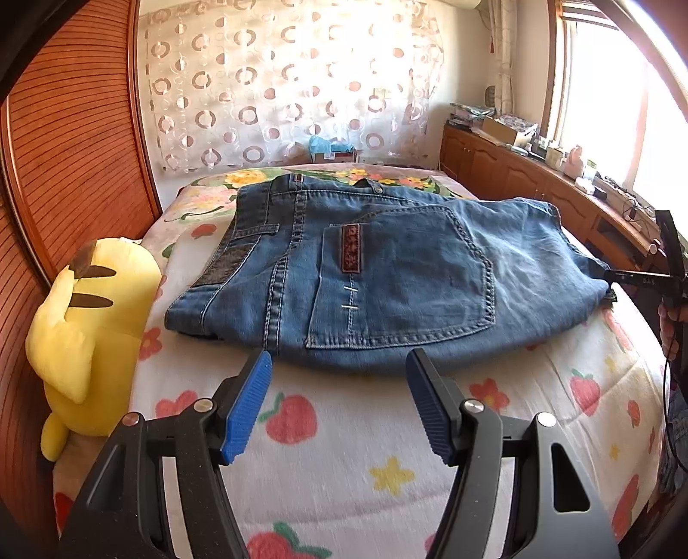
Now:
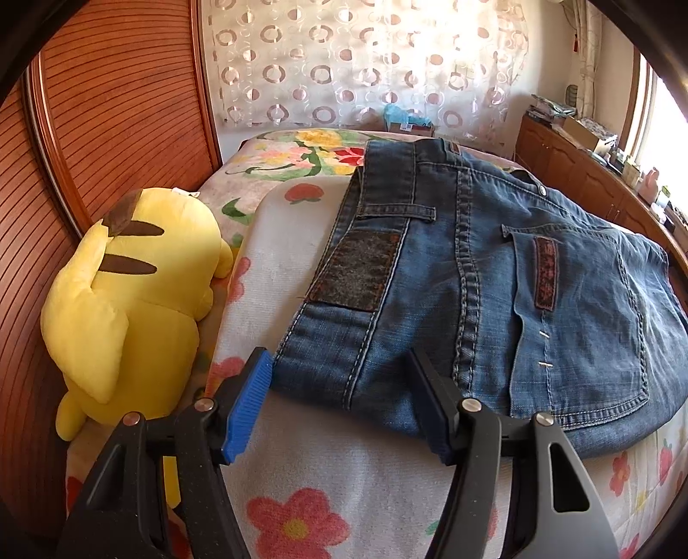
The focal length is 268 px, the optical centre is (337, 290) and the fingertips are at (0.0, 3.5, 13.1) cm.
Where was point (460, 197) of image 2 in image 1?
[296, 212]
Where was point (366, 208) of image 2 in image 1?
[236, 233]
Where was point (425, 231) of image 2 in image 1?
[269, 240]
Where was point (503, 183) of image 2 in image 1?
[335, 194]
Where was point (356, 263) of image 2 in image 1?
[223, 265]
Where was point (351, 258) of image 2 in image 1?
[221, 264]
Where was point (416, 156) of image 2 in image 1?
[270, 191]
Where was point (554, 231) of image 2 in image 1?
[371, 217]
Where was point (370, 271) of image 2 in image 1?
[229, 266]
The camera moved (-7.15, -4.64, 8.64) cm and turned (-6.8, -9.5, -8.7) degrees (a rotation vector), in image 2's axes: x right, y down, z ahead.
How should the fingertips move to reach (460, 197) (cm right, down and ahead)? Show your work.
Match in image 1: (296, 212)
Lens distortion: too large to triangulate
Depth by eye ≈ 16.8 cm
Right of the camera ≈ 8.7 cm
Down from the camera ≈ -6.6 cm
Offset = (right, down, depth) - fingertips = (8.7, -6.6, 16.8) - (0.0, 3.5, 13.1) = (8.7, -10.1, 3.7) cm
Would the fingertips close on that exact spot? no
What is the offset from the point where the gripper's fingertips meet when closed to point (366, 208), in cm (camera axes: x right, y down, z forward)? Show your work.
Match in image 1: (236, 233)
Lens distortion: too large to triangulate
Depth by eye ≈ 18.7 cm
Right of the camera ≈ 2.1 cm
Down from the camera ≈ -5.9 cm
Offset = (right, down, depth) - fingertips = (2.1, -5.9, 18.7) - (0.0, 3.5, 13.1) = (2.1, -9.4, 5.6) cm
Would the fingertips close on that exact spot? no
